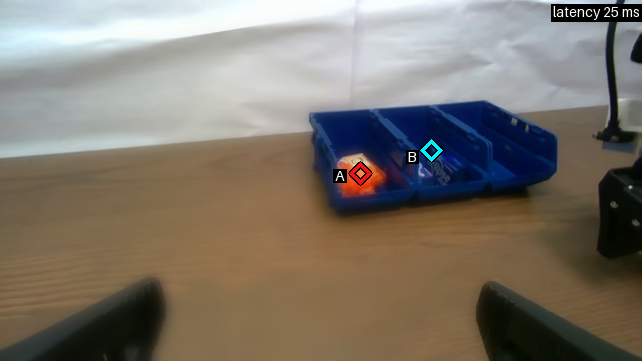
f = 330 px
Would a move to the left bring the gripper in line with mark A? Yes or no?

No

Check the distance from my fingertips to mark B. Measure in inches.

17.0

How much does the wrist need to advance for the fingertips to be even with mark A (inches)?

11.9

